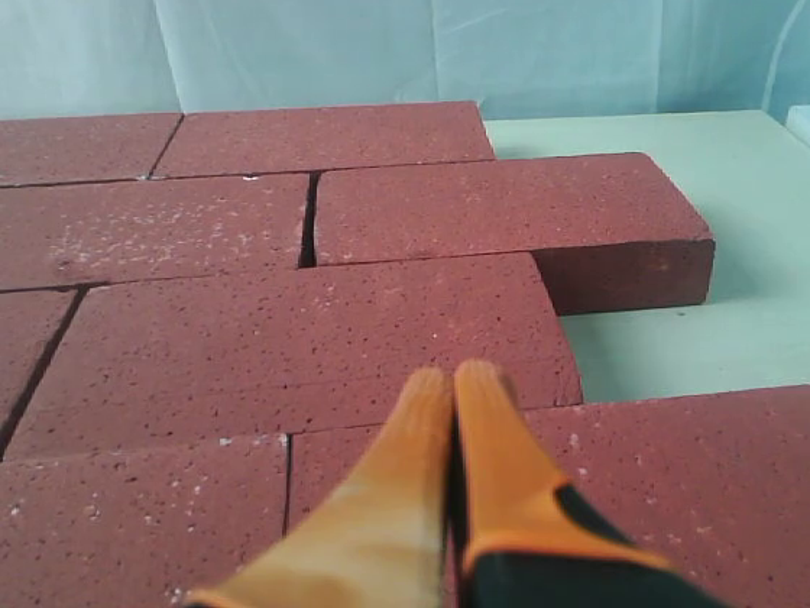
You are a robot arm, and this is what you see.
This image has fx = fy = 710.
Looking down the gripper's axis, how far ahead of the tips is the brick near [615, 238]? About 28.6 cm
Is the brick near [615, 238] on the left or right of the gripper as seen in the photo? Right
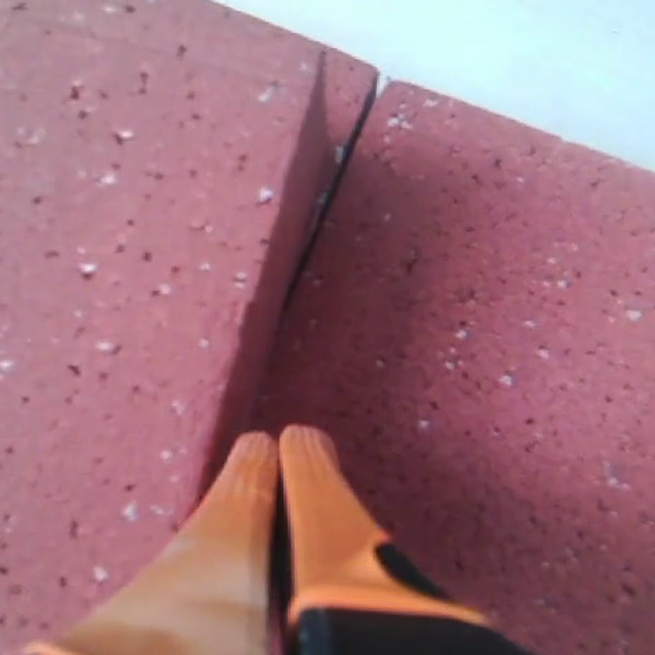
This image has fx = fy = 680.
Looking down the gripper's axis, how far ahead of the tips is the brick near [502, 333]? About 4.7 cm
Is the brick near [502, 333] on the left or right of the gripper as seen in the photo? Right
